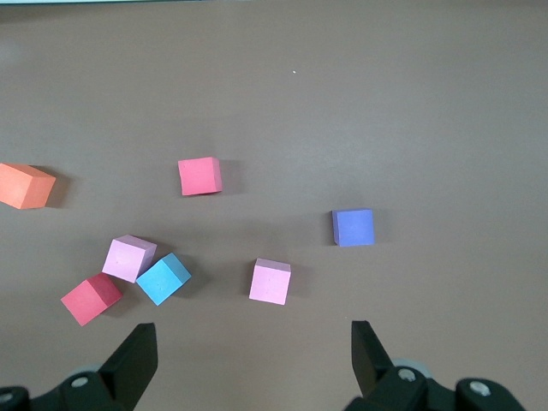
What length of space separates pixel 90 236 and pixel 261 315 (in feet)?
1.180

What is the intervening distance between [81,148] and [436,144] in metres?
0.662

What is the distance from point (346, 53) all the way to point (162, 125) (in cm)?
36.3

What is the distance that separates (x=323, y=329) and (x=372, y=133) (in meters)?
0.380

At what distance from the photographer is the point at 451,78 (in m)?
0.599

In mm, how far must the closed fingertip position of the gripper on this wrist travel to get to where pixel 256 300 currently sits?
482

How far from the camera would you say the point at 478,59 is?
59.7cm

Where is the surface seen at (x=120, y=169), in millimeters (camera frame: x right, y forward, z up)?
(-293, 621, 69)

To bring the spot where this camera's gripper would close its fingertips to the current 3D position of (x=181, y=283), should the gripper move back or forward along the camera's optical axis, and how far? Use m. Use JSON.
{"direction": "forward", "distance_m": 0.408}

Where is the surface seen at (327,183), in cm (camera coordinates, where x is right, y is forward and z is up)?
(9.5, 61.5, 4.3)

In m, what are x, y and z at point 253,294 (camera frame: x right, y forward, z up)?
(-0.040, 0.570, -0.152)

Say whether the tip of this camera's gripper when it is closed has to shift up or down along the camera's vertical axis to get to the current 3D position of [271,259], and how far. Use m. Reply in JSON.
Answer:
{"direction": "down", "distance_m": 0.040}

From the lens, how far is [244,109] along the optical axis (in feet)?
2.003

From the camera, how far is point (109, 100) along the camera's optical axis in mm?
614

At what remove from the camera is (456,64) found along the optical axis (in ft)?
1.962

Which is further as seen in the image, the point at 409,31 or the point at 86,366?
the point at 86,366

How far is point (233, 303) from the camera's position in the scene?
632 mm

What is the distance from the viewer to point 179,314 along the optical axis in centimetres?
63.5

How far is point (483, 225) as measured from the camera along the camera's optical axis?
614mm

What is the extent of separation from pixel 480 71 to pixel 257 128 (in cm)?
42.0

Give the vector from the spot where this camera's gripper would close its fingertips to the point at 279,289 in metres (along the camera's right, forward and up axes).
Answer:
(0.017, 0.403, -0.082)

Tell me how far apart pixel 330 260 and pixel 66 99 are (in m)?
0.581

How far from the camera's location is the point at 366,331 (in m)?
0.134
